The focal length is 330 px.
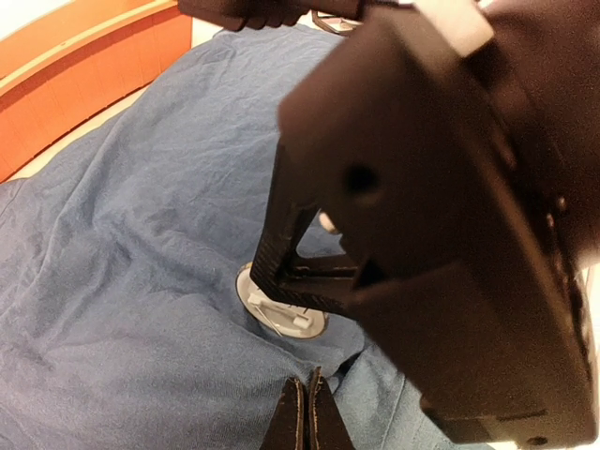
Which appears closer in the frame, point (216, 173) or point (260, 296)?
point (260, 296)

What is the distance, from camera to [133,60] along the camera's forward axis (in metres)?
0.302

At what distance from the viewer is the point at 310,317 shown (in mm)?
139

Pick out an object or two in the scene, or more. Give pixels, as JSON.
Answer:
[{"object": "round brooch", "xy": [281, 305]}]

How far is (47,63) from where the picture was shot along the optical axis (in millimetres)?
209

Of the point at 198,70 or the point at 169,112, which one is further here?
the point at 198,70

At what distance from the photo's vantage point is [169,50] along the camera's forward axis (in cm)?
33.4

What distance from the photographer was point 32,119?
0.788 ft

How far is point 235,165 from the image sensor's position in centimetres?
26.5

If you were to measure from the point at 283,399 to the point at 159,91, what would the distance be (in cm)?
33.4

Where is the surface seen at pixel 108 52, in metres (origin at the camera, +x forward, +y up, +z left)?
(0.265, 0.176, 0.196)

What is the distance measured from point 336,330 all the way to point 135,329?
4.78 inches

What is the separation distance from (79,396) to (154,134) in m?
0.238

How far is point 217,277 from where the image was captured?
20.1cm

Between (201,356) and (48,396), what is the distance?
0.108 m

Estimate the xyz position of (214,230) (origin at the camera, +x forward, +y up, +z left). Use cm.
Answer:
(22.6, -0.3, 6.0)

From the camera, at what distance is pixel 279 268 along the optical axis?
113 mm

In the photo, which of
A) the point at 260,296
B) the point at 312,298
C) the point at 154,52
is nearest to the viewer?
the point at 312,298
